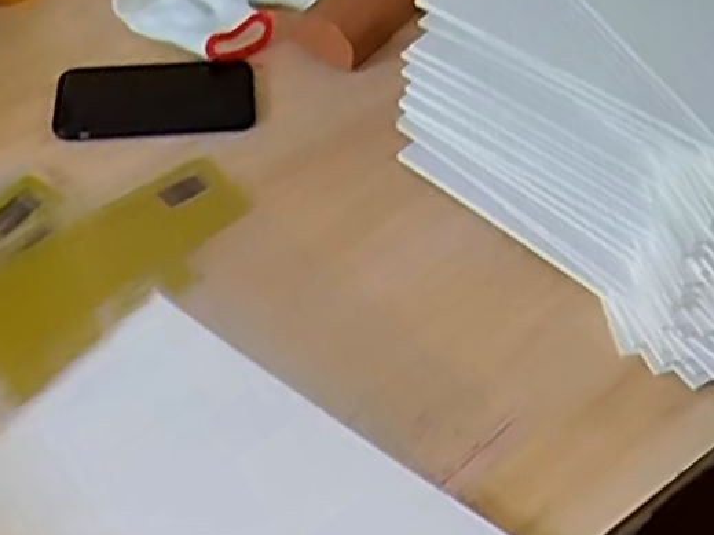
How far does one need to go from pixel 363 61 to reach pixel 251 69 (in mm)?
91

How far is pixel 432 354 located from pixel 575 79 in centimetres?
18.7

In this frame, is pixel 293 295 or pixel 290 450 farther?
pixel 293 295

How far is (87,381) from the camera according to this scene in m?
0.583

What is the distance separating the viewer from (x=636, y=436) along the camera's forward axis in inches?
22.98

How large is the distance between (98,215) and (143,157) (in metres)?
0.063

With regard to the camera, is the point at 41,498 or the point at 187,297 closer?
the point at 41,498

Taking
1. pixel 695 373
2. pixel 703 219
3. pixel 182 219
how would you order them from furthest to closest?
pixel 182 219 > pixel 695 373 > pixel 703 219

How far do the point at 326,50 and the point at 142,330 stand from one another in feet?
0.926

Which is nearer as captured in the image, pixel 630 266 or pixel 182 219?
pixel 630 266

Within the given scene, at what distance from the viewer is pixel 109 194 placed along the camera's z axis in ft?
2.242

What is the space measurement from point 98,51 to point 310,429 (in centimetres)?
38.5

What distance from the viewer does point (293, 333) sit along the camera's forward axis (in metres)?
0.606

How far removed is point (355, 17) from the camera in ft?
2.502

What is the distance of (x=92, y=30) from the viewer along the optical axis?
78.8cm

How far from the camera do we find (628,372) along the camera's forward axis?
1.986 feet

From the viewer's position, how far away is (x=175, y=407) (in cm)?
56.5

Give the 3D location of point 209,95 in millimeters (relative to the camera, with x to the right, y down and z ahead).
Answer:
(-113, -132, 743)

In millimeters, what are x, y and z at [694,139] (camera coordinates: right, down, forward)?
(179, -68, 518)

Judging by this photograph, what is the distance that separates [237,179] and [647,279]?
0.958ft

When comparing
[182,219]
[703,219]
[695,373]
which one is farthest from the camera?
[182,219]

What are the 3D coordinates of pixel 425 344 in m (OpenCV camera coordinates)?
(0.043, 0.048, 0.612)

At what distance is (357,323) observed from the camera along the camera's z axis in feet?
2.009
